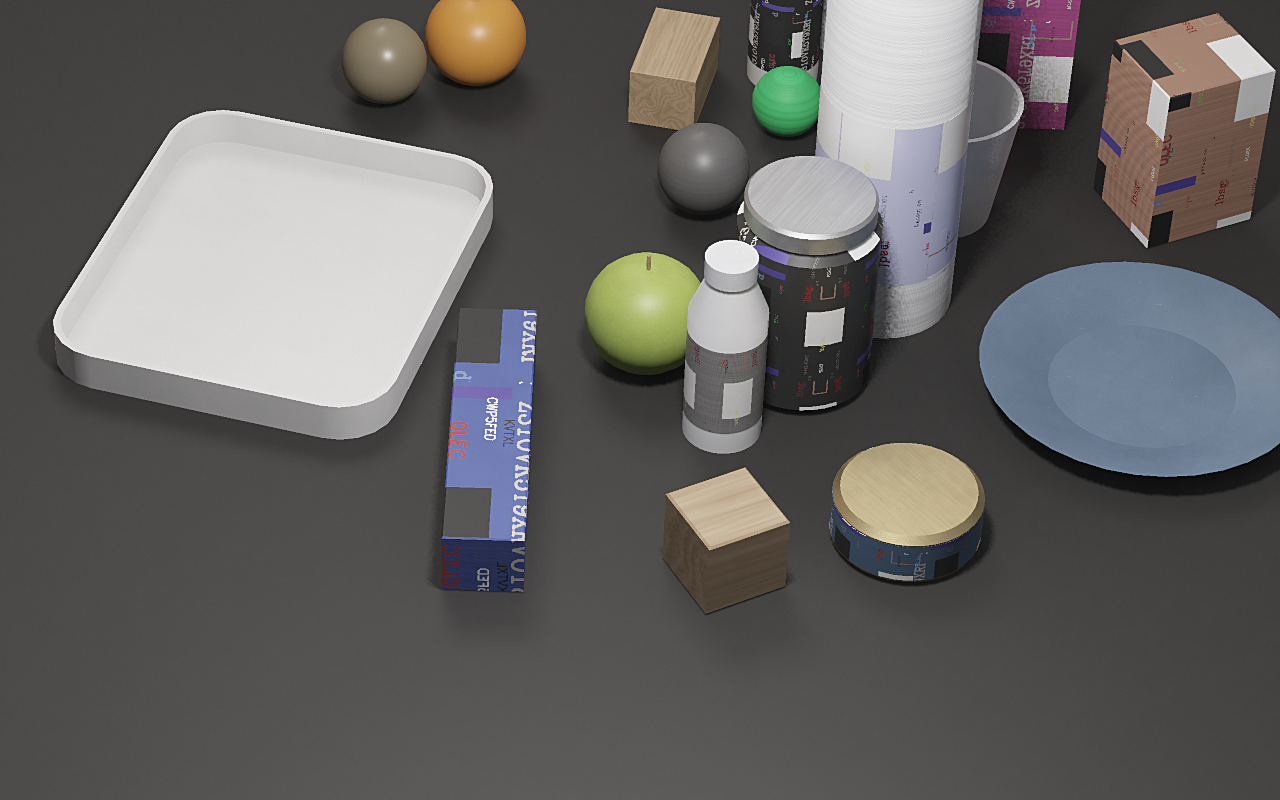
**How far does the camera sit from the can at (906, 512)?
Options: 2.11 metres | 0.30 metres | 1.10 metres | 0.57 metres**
2.11 metres

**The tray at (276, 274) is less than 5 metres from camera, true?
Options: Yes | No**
Yes

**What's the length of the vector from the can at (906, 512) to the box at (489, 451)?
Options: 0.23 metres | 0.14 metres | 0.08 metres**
0.23 metres

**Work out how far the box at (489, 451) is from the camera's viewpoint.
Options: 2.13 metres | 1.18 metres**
2.13 metres

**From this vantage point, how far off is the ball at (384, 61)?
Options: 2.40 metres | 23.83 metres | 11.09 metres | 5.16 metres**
2.40 metres

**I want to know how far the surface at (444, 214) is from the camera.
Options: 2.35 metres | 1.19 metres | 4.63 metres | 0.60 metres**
2.35 metres

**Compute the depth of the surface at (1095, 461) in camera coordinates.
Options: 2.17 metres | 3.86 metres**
2.17 metres

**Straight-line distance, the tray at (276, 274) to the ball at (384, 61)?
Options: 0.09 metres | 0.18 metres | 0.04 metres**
0.18 metres

